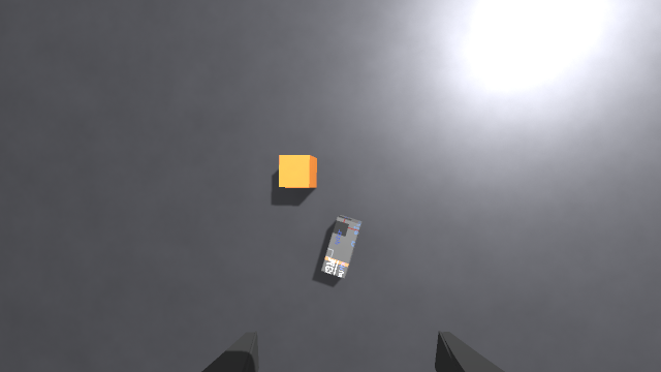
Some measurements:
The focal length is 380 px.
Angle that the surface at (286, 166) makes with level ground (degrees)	0
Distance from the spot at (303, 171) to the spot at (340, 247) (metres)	0.094
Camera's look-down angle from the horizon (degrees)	82
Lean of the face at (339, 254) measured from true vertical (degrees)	90
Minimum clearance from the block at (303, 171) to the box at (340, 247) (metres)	0.044
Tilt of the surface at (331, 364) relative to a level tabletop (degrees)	0
